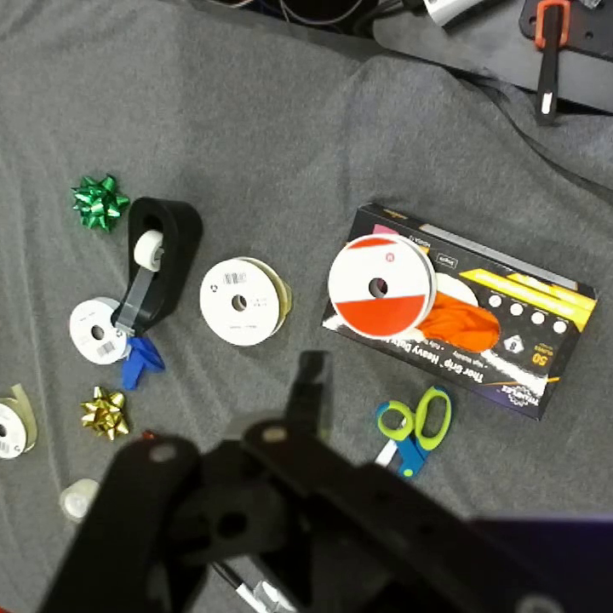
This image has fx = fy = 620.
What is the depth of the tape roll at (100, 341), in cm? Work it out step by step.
True span ~ 8.6 cm
Edge pixels: (89, 299), (106, 364)
Span in the image = sqrt((106 - 89)**2 + (364 - 299)**2) = 67 px
Distance = focal length * true span / span in the image = 620 * 8.6 / 67 = 79.6 cm
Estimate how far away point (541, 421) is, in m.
0.673
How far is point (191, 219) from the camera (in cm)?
73.7
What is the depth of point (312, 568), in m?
0.099
